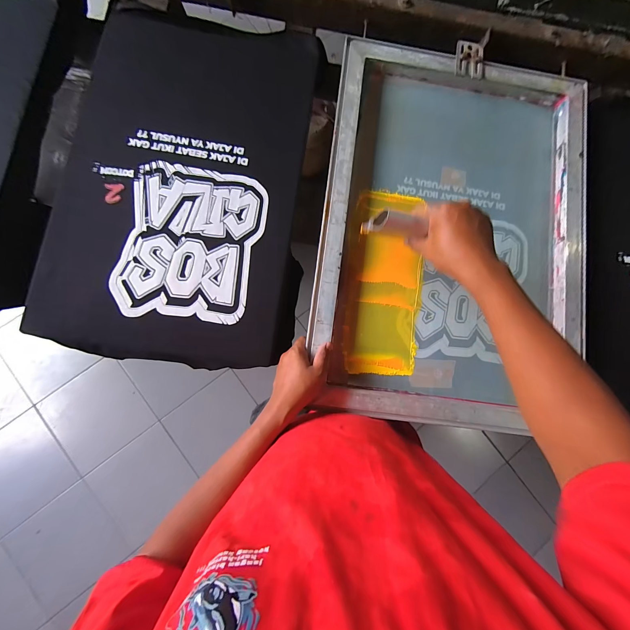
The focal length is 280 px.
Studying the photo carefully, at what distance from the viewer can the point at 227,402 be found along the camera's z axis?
4.456 feet

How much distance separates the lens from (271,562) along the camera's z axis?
22.1cm

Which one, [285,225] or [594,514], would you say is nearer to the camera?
[594,514]

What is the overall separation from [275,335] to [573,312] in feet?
1.697

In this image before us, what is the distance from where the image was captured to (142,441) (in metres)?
1.284

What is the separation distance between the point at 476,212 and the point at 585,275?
0.337 meters

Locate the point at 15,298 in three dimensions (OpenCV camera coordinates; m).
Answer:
(-0.538, -0.032, 0.504)

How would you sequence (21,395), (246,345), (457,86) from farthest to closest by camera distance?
1. (21,395)
2. (457,86)
3. (246,345)

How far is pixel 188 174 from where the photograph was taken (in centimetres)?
48.6

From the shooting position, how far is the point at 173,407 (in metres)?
1.297

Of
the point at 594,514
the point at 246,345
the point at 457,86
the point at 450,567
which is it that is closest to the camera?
the point at 450,567

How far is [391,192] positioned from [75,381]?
153.2 centimetres

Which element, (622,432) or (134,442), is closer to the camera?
(622,432)

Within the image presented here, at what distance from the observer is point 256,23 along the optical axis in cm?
55.5

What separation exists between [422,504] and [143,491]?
152.3 centimetres

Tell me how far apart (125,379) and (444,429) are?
163.2cm

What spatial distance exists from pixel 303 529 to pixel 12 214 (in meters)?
0.667

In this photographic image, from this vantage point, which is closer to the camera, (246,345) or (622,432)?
(622,432)

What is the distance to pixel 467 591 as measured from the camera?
0.607 feet

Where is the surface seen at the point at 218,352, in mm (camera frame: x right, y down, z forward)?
(-163, 63, 473)

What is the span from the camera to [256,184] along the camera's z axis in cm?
49.1

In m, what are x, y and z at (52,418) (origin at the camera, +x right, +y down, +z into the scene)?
(-1.171, 0.460, 1.260)

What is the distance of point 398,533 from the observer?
225 mm
